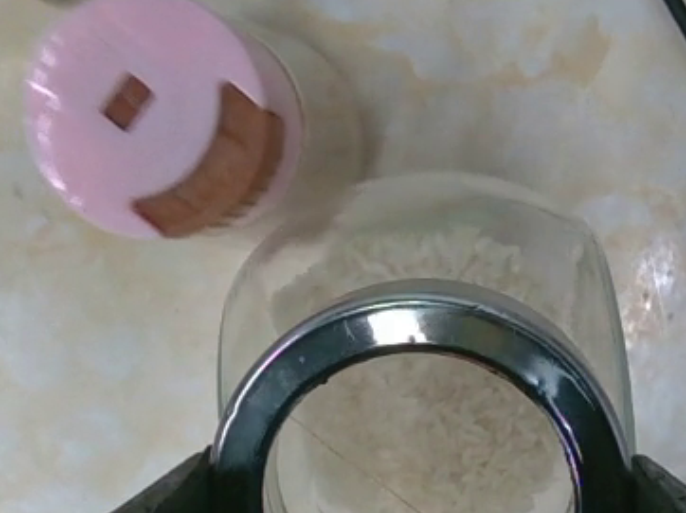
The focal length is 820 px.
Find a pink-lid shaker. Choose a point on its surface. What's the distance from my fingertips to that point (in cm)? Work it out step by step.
Where the fingertips would meet: pixel (426, 469), depth ≈ 14.9 cm
Pink-lid shaker: pixel (194, 114), depth ≈ 15.3 cm
Ahead = object depth − fingertip depth = 15.3 − 14.9 = 0.4 cm
Right of the fingertips ≈ -4.4 cm
Down from the fingertips ≈ -6.6 cm
Distance = √(ahead² + right² + down²) = √(0.4² + (-4.4)² + (-6.6)²) = 7.9 cm
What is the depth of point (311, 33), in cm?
25.2
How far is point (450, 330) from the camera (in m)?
0.126
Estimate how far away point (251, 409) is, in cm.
12.8
